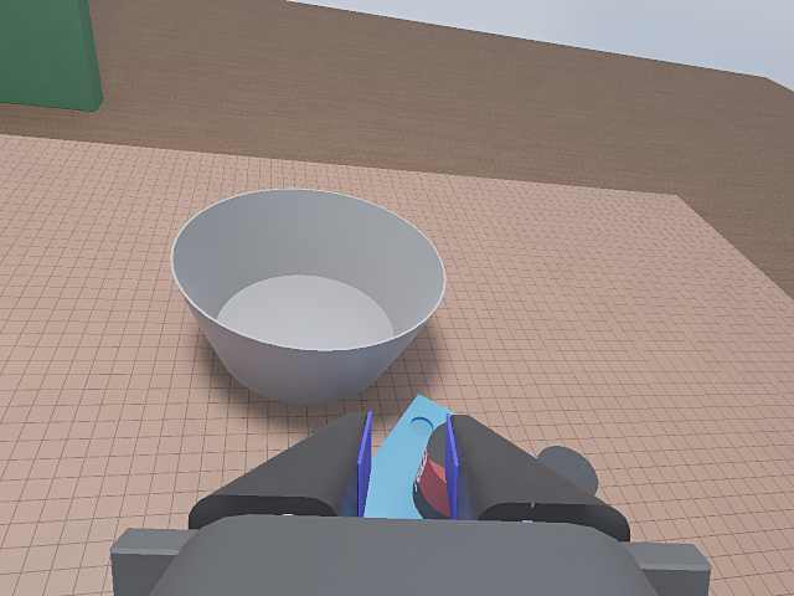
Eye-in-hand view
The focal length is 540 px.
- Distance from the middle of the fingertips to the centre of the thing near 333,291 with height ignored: 216 millimetres
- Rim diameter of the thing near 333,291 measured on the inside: 174 millimetres
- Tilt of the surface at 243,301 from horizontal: 0°
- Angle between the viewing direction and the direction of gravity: 52°
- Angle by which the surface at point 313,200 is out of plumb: 15°
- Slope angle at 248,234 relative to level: 72°
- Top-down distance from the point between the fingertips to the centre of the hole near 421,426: 134 millimetres
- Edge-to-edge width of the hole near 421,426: 15 millimetres
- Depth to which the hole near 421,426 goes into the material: 3 millimetres
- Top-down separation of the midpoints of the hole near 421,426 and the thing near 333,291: 117 millimetres
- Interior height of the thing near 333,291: 67 millimetres
